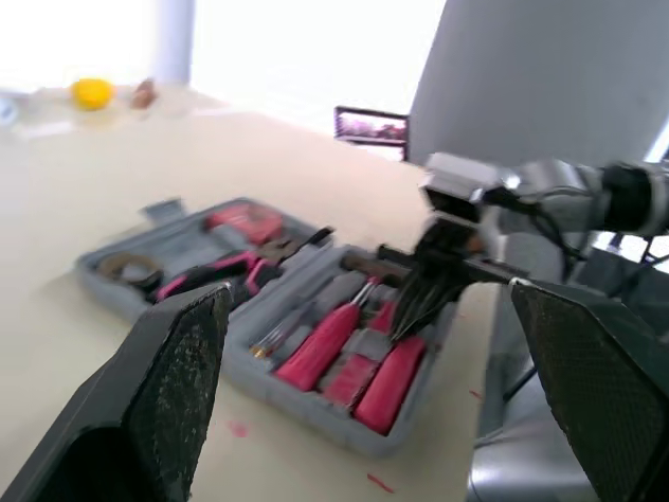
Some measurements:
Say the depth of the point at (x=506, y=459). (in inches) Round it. 16 in.
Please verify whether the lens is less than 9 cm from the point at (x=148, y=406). Yep.
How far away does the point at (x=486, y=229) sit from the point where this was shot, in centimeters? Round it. 30 cm.
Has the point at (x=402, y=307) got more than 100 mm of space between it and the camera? Yep.
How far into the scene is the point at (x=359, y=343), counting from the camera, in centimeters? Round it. 26 cm.
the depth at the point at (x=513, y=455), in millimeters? 394 mm.
